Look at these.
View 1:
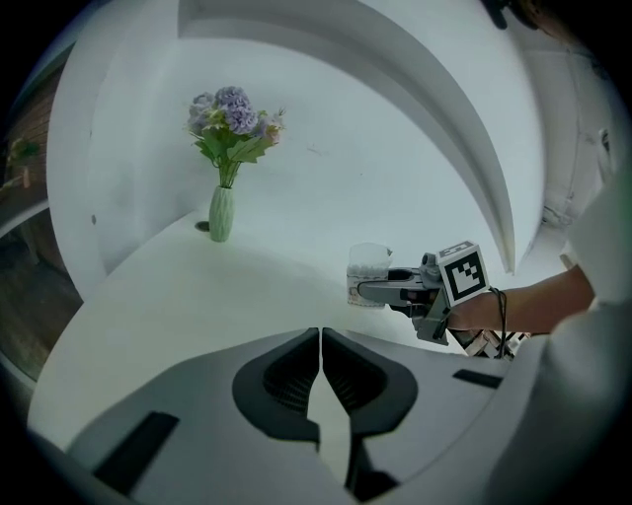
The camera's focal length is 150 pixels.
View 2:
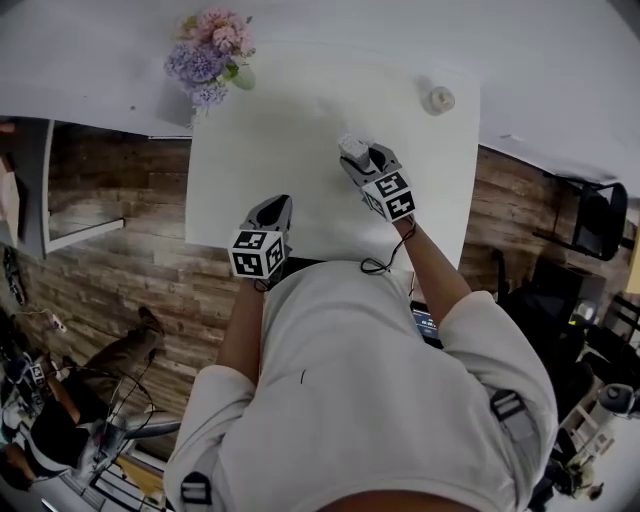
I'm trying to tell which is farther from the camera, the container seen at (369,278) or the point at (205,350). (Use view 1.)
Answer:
container seen at (369,278)
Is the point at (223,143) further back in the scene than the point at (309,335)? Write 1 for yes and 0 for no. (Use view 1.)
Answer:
1
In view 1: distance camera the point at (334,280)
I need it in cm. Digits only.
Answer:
38.2
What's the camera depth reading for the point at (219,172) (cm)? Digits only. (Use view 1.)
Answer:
24.0
